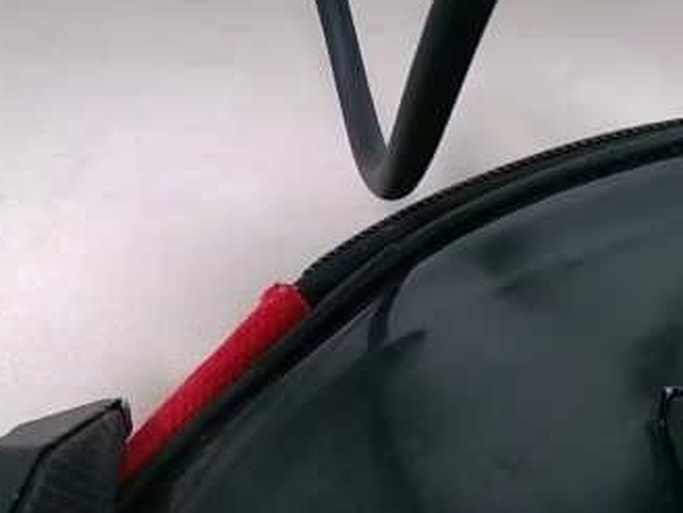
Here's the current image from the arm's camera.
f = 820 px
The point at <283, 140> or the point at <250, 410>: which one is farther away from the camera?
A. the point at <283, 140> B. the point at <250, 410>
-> A
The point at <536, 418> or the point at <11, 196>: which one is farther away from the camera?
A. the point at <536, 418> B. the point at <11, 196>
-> B
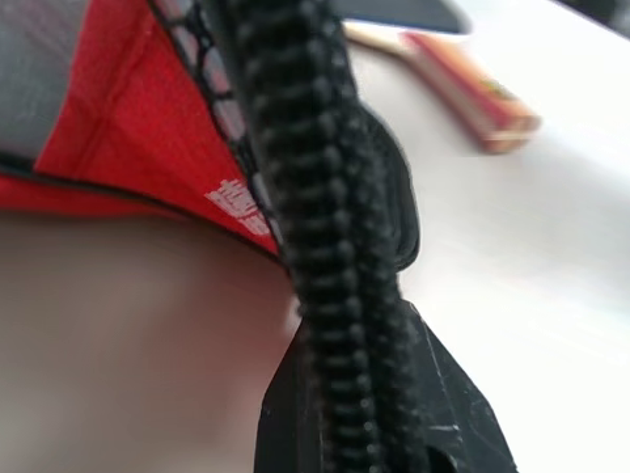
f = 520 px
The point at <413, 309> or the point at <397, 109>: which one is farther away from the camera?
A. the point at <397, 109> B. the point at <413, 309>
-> A
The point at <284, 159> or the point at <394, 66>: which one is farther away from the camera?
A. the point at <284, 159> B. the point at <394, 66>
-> B
